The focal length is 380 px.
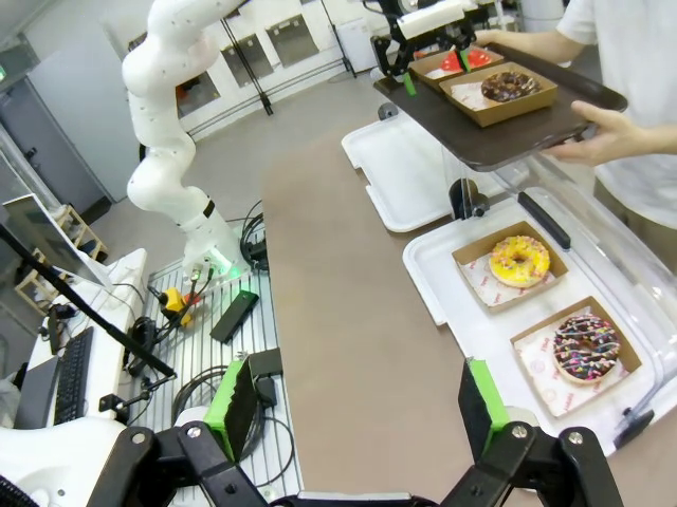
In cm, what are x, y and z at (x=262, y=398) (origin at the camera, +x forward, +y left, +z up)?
(73.3, 15.5, -28.0)

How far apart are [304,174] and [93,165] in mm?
4065

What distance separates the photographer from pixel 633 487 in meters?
0.292

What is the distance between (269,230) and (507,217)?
527 mm

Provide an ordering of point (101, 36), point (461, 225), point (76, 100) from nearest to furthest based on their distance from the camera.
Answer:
point (461, 225)
point (101, 36)
point (76, 100)

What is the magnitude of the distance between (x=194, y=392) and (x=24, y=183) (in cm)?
410.8

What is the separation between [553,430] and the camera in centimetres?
37.9

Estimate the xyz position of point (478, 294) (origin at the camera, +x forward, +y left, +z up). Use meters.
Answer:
(0.537, -0.206, -0.049)

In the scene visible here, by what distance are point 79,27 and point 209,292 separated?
3.924 metres

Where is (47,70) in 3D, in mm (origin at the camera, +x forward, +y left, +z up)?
(2880, 3162, 2070)

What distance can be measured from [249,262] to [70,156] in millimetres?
4020

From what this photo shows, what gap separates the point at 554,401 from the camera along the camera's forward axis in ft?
1.338

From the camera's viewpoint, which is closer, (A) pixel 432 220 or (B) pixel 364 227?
(A) pixel 432 220

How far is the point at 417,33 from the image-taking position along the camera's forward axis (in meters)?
0.368

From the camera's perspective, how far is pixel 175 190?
880 mm

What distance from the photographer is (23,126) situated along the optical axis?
310.3 cm

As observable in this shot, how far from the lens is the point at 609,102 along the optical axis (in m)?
0.415

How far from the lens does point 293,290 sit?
72.3 centimetres

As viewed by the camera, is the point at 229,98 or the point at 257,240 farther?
the point at 229,98

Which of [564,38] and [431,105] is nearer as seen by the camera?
[431,105]

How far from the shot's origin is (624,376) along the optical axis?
14.54 inches

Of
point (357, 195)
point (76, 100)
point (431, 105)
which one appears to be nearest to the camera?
point (431, 105)

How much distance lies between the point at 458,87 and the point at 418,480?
557 millimetres
